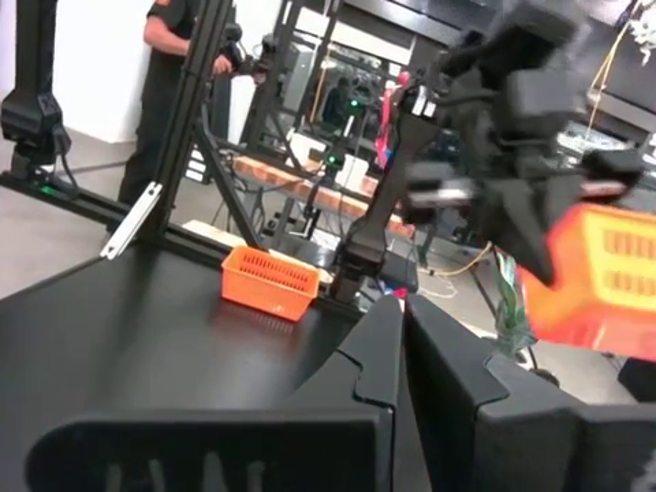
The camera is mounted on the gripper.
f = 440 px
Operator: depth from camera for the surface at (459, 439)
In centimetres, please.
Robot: That's 6.4 cm.
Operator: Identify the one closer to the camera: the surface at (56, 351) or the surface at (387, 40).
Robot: It's the surface at (56, 351).
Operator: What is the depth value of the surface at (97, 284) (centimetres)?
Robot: I'd estimate 62.7 cm.
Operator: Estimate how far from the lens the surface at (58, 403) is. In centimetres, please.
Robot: About 42.5 cm.
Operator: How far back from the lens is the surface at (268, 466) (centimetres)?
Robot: Around 3.5 cm.
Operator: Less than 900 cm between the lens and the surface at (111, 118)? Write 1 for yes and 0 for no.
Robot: 1
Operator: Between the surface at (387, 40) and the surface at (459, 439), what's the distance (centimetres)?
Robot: Just about 428.9 cm.
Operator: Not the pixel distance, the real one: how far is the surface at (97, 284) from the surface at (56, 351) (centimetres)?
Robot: roughly 15.6 cm
